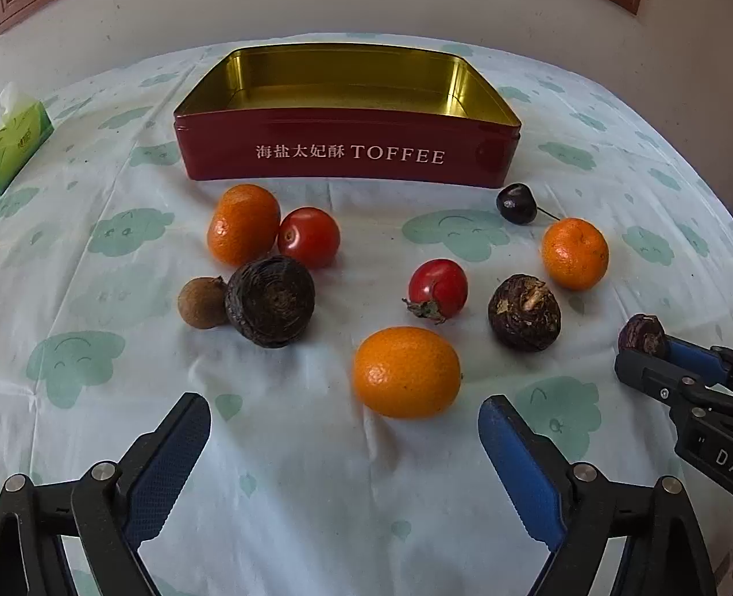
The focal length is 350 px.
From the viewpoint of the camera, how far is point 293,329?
14.5 cm

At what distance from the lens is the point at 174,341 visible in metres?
0.149

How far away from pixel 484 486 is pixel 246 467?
95 millimetres

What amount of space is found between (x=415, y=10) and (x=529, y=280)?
678mm

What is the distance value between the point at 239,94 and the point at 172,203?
18.0 cm

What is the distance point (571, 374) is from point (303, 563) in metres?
0.149

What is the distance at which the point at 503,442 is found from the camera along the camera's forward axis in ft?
0.299

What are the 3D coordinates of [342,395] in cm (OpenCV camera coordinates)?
(-1.0, 4.0, 14.2)

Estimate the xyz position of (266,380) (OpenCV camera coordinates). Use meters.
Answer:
(-0.042, 0.035, 0.142)

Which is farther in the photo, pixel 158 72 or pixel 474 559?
pixel 158 72

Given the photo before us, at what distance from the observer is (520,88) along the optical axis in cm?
39.7

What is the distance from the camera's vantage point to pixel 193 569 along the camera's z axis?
9.2cm

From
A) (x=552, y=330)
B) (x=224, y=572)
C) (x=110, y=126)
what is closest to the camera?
(x=224, y=572)

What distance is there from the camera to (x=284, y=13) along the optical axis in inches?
19.99

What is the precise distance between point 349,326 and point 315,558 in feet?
0.334

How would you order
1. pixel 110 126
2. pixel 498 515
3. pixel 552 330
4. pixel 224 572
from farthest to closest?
pixel 110 126 > pixel 552 330 > pixel 498 515 > pixel 224 572

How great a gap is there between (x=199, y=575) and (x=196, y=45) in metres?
0.806

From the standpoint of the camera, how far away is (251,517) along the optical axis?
10.8cm

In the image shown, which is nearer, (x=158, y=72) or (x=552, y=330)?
(x=552, y=330)

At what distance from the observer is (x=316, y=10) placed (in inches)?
20.18

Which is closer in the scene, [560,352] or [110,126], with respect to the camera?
[560,352]

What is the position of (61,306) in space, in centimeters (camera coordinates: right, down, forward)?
(-18.1, 0.5, 15.2)

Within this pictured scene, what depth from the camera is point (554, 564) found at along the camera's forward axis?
4.2 cm
